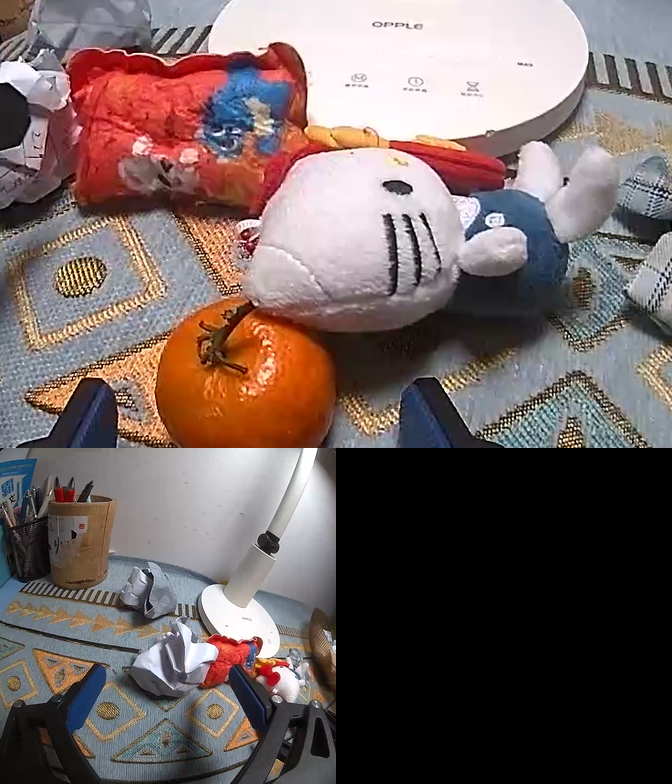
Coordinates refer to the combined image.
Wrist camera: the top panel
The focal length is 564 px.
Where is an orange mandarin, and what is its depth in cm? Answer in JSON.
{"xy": [247, 397], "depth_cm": 10.6}
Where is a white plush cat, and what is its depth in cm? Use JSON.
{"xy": [366, 251], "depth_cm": 10.9}
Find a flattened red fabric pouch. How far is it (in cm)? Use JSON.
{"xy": [188, 132], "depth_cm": 16.8}
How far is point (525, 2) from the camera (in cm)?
20.3
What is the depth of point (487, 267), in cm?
11.1
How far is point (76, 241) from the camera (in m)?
0.185
